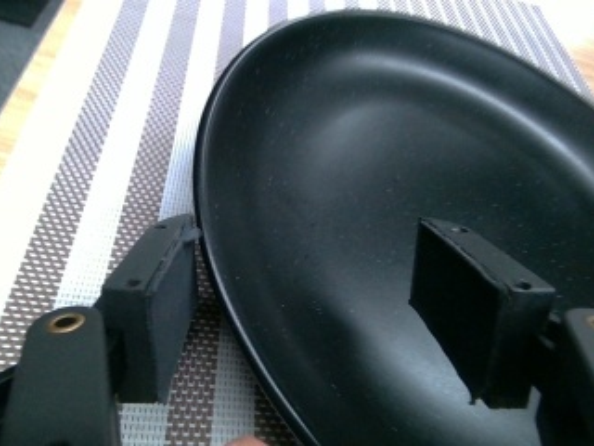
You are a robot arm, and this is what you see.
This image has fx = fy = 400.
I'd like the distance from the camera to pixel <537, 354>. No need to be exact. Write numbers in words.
seventy millimetres
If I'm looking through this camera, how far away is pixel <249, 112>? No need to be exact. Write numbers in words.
one hundred thirty-seven millimetres
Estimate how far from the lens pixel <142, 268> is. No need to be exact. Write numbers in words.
sixty-nine millimetres
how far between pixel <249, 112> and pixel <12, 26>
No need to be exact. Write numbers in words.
one thousand two hundred twenty-six millimetres
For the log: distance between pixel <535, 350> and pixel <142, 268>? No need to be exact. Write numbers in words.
sixty-nine millimetres
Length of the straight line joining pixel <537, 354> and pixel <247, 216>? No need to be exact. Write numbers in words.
eighty-one millimetres
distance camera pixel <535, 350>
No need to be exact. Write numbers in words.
seventy millimetres
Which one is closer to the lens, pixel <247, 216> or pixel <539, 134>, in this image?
pixel <247, 216>
